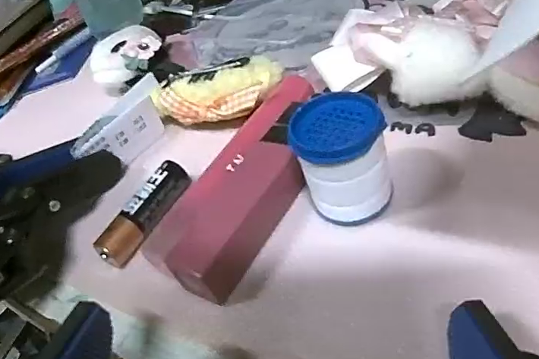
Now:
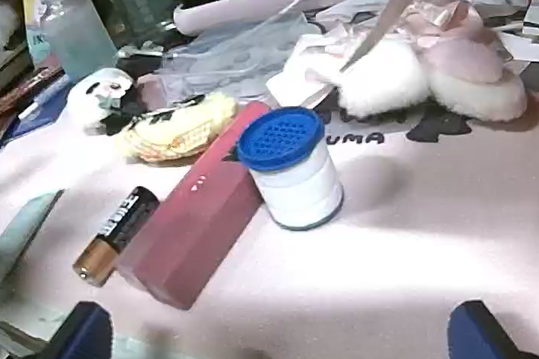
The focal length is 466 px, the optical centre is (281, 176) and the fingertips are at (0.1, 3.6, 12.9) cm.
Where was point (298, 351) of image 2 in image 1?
[337, 358]
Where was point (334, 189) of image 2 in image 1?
[384, 185]
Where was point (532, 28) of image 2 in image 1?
out of view
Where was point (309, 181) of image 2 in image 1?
[362, 177]
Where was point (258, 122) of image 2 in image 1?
[310, 105]
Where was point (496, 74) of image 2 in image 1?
out of view
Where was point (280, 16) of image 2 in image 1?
out of view
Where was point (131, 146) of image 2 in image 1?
[166, 105]
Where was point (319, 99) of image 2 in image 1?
[369, 81]
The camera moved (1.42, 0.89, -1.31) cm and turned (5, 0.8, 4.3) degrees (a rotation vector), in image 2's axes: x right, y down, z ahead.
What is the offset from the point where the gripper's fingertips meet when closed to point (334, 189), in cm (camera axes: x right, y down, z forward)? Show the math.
Same point in image 1: (384, 185)
Lens distortion: small
Without the rotation = (384, 185) rotated by (-5, -0.8, -4.3) degrees = (380, 218)
Parallax in x = 380 - 334 = 46 px
Pixels from centre = 380 - 281 = 99 px
Depth = (focal length * move right - pixels from centre * move ahead) / parallax = (466 * 1.42 - 99 * (-1.31)) / 46 = (661.72 - (-129.69)) / 46 = 791.41 / 46 = 17.2 cm
Right of the camera = (x - centre x) * depth / focal length = (334 - 281) * 17.2 / 466 = 2.0 cm
Down from the camera = (y - centre y) * depth / focal length = (189 - 176) * 17.2 / 466 = 0.5 cm
From the fingertips = (right, down, depth) - fingertips = (2.0, 0.5, 17.2) - (0.1, 3.6, 12.9) = (1.9, -3.1, 4.3) cm
If I closed now, would that point be between the fingertips? no
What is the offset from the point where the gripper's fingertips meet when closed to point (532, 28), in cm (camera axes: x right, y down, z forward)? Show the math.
Same point in image 1: out of view, so can't triangulate
Depth by eye ~ 20.9 cm
Right of the camera ~ 13.1 cm
Down from the camera ~ -7.7 cm
From the fingertips = (right, down, depth) - fingertips = (13.1, -7.7, 20.9) - (0.1, 3.6, 12.9) = (13.0, -11.3, 8.0) cm
If I closed now, would that point be between the fingertips? no
